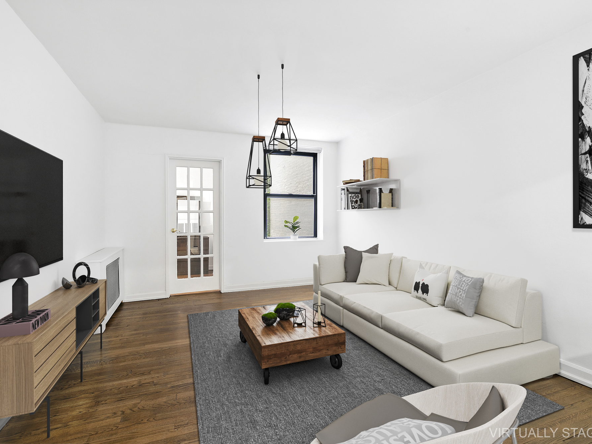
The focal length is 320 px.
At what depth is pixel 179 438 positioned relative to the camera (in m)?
1.80

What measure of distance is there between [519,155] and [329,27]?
6.41 feet

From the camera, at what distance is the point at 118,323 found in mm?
3727

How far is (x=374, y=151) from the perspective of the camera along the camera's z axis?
4.89 meters

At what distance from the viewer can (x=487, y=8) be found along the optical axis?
218 centimetres

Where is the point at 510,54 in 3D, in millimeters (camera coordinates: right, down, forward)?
(1846, -1445, 2817)

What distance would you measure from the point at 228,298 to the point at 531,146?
4.07 metres

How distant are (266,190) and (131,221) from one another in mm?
2193

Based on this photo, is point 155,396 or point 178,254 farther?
point 178,254

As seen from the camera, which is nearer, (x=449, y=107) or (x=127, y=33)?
(x=127, y=33)

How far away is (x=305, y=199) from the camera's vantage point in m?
5.96

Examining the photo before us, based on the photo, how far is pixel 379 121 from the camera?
473 cm

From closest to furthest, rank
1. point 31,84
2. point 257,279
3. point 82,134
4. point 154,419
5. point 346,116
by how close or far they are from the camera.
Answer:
point 154,419, point 31,84, point 82,134, point 346,116, point 257,279

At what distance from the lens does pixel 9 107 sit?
2.03 metres

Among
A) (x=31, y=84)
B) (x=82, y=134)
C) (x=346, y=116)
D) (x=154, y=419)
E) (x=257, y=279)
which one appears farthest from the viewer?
(x=257, y=279)

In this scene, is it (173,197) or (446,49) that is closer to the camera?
(446,49)

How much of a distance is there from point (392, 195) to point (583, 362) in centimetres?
262

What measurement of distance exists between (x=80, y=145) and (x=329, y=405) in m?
3.54

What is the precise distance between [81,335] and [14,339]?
3.09 ft

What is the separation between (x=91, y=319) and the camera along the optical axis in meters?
2.63

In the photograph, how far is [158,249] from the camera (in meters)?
4.87

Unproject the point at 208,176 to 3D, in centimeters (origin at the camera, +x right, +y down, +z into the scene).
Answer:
(-142, -74, 520)

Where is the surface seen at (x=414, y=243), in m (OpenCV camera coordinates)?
(1.50, 0.28, 4.10)
